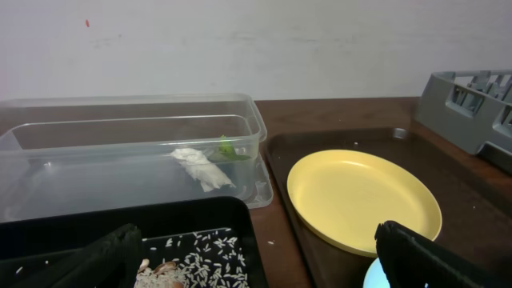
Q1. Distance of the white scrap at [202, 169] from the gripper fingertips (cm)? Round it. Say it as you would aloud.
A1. twenty centimetres

